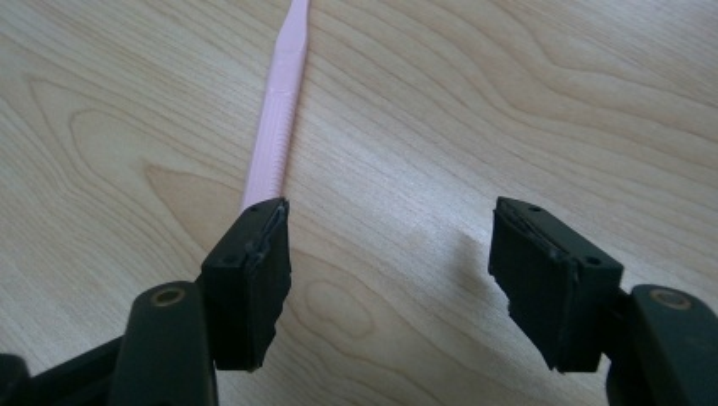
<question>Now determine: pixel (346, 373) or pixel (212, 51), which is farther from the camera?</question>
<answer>pixel (212, 51)</answer>
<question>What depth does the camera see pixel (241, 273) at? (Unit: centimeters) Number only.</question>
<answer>6.7</answer>
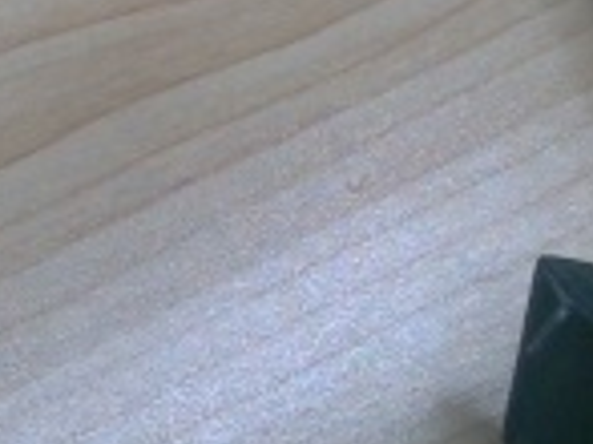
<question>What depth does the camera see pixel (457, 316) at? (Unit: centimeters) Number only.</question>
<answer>11.7</answer>
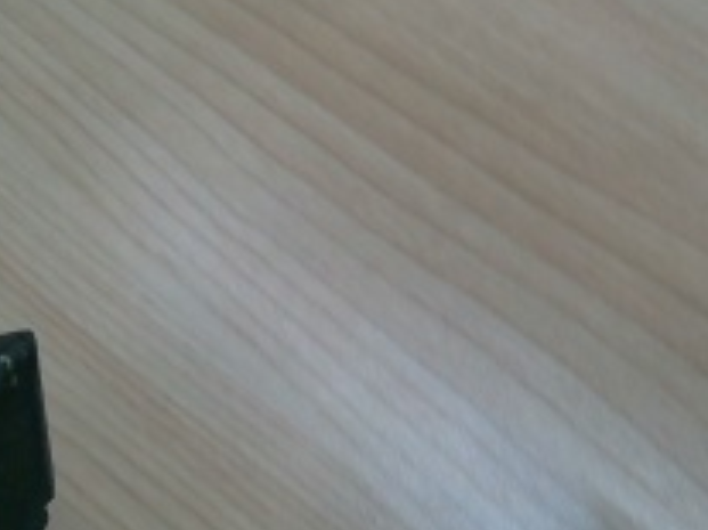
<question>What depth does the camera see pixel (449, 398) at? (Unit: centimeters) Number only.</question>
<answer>14.3</answer>
